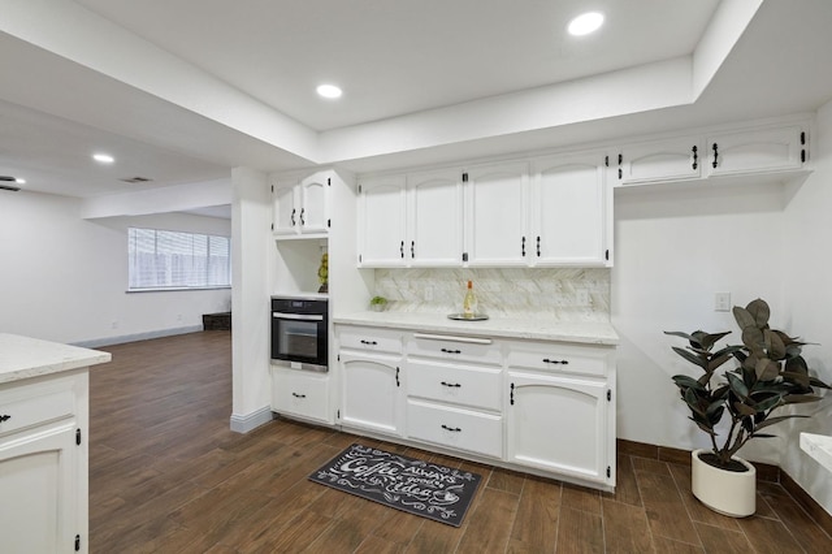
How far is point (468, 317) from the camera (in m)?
2.912
